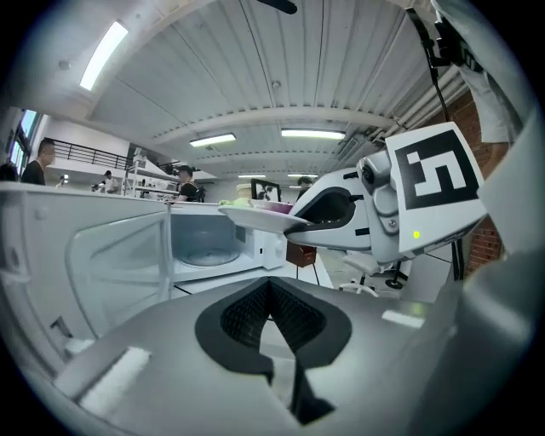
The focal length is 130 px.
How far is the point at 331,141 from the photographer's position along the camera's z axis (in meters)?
2.69

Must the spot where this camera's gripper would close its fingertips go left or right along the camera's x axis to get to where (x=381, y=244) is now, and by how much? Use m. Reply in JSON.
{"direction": "right", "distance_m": 0.089}

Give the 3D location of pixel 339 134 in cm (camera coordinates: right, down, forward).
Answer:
(121.8, -148.4, 193.0)

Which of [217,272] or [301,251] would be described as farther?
[301,251]

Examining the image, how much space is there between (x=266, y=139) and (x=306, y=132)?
3.726 ft

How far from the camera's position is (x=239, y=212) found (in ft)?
0.47

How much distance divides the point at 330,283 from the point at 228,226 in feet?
1.72

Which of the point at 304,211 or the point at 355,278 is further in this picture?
the point at 355,278

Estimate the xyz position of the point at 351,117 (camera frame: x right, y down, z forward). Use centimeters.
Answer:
(134.0, -167.7, 164.2)

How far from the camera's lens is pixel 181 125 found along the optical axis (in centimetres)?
206.4

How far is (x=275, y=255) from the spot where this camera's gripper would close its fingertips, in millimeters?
379

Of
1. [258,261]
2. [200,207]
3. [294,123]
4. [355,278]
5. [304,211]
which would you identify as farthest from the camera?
[294,123]

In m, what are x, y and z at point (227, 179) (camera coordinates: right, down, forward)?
(-1.628, -1.400, 4.506)

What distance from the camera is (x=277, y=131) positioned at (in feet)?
8.16

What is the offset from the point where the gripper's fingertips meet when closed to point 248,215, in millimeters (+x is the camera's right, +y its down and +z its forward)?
(-35, -56, 33)

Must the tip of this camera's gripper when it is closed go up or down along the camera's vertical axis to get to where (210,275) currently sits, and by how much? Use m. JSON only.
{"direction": "down", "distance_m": 0.135}

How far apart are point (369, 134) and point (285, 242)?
3155mm

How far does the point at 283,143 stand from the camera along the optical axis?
300.7 cm

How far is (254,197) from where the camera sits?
1.529ft

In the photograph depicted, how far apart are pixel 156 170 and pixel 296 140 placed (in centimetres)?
351.0

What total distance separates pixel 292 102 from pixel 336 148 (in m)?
1.87

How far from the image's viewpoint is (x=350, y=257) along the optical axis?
1434mm

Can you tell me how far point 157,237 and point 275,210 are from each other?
264mm

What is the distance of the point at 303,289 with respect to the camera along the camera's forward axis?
0.08 meters

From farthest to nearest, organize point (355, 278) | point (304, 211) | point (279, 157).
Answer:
point (279, 157) > point (355, 278) > point (304, 211)

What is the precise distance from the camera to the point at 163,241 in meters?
0.25

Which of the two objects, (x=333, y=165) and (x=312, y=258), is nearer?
(x=312, y=258)
